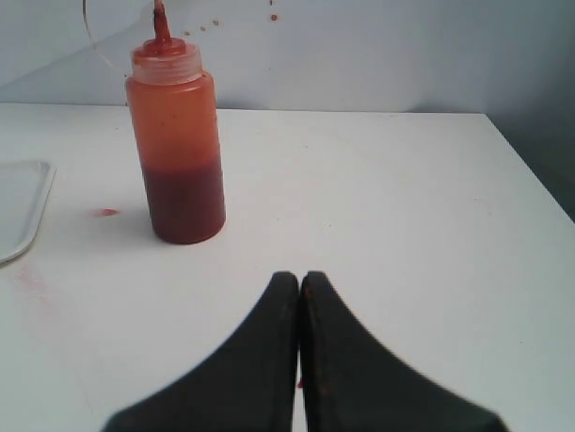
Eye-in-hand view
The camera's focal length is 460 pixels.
pixel (245, 185) or pixel (36, 343) nearer to camera
[A] pixel (36, 343)
[B] pixel (245, 185)
A
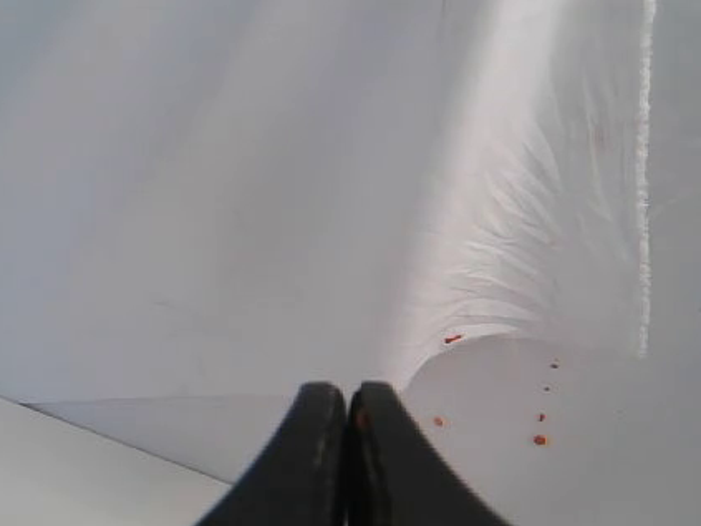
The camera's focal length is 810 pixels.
pixel (693, 296) or pixel (22, 296) nearer to camera
[A] pixel (22, 296)
[B] pixel (693, 296)
B
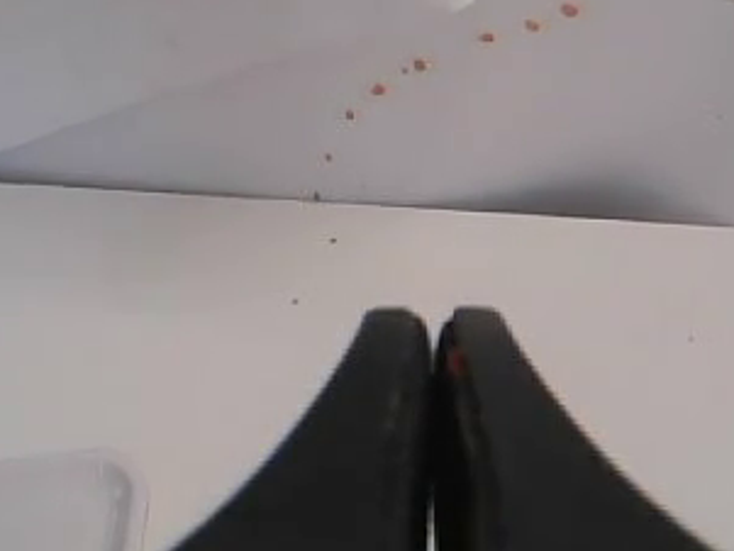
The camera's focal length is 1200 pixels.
pixel (371, 340) or pixel (715, 113) nearer to camera
[A] pixel (371, 340)
[B] pixel (715, 113)
A
